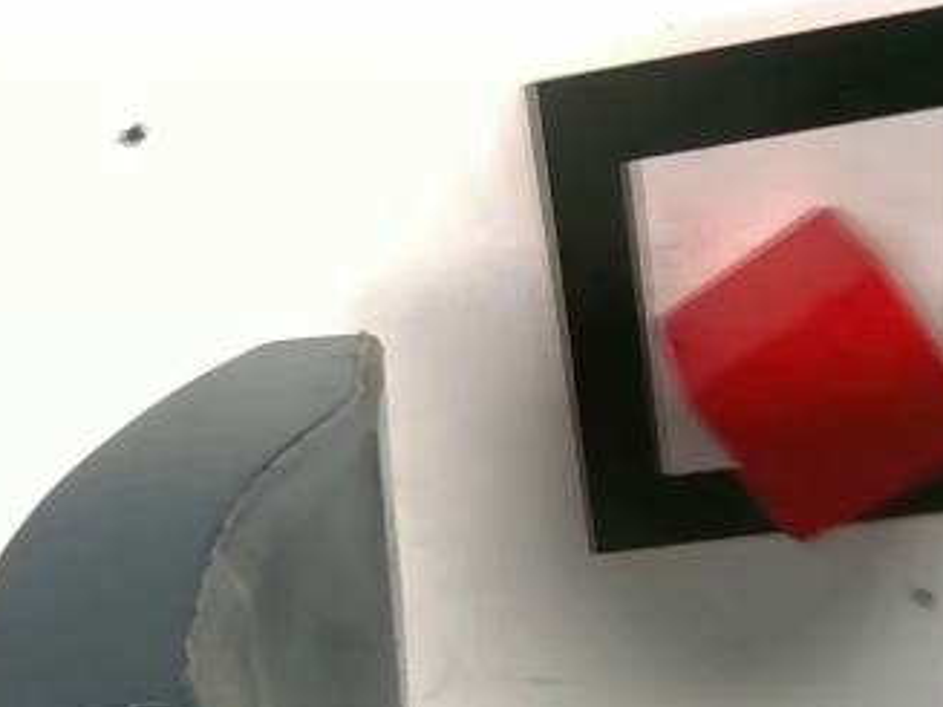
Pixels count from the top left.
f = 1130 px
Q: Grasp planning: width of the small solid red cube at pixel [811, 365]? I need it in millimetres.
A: Just about 39mm.
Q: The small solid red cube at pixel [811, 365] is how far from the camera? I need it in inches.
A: Depth: 7.7in.
